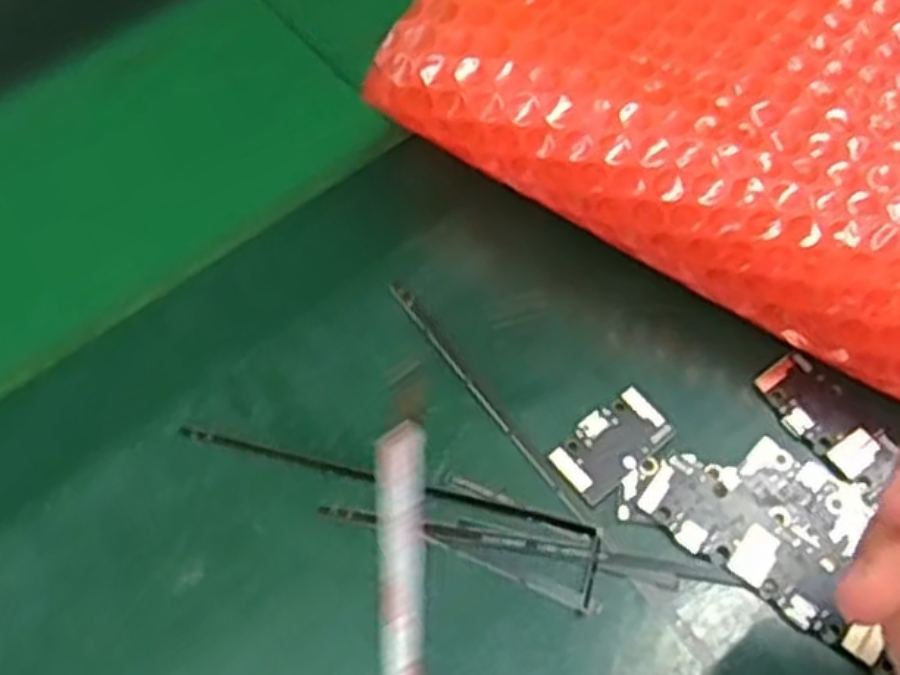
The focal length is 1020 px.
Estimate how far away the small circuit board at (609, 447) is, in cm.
32.0
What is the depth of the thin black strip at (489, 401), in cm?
32.5
